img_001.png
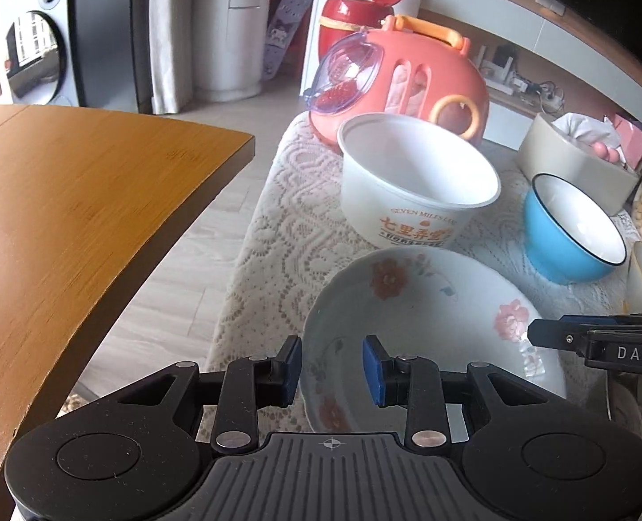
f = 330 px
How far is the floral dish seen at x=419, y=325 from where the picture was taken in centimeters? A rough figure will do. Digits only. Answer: 24
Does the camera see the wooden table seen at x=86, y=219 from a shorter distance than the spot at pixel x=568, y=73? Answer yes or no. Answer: yes
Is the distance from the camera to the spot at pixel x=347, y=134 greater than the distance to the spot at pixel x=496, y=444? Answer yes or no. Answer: yes
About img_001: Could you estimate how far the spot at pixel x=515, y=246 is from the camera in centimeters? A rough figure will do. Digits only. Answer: 33
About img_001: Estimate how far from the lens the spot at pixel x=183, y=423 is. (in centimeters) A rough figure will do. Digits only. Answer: 7
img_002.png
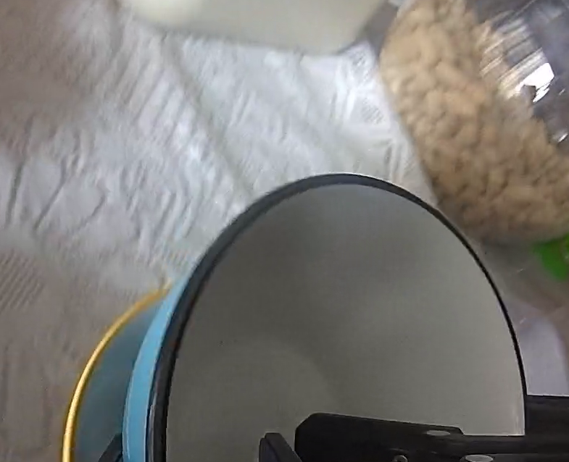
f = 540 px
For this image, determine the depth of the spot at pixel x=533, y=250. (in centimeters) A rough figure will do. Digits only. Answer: 59
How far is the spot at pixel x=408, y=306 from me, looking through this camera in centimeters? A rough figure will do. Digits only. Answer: 19
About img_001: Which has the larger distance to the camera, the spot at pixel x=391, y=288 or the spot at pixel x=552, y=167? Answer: spot at pixel x=552, y=167
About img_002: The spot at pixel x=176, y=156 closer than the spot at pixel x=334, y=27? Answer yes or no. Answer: yes
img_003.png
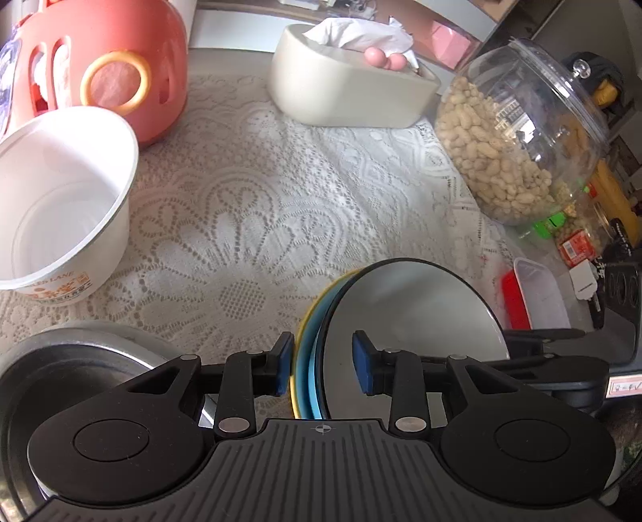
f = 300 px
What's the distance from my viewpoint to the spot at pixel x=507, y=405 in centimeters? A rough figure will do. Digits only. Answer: 6
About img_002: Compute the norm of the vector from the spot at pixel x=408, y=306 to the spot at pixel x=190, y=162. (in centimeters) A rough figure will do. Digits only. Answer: 18
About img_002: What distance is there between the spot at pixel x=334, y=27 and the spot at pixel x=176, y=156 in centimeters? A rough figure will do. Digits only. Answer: 22
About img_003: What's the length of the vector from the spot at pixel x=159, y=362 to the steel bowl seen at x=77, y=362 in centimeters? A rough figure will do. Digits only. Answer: 6
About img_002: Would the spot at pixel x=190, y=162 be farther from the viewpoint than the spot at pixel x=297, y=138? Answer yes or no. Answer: no
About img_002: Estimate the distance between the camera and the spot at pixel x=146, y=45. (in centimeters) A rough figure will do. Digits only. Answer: 36
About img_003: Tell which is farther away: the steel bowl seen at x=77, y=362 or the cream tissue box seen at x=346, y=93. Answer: cream tissue box
